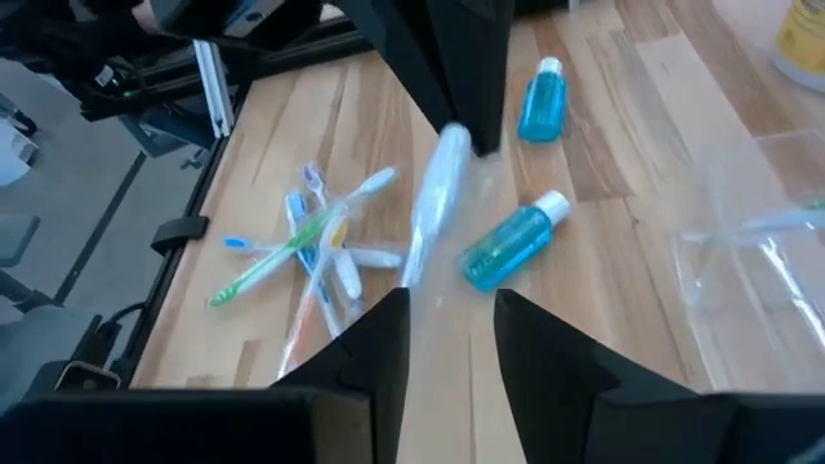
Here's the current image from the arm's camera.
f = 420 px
Prompt: Would the white cap at [551, 204] be in the half of this photo touching the neighbouring image if the neighbour went on the right?
Response: yes

Prompt: Could a small rightward step, from the camera's view, help line the gripper up with the white cap at [551, 204]?
Response: yes

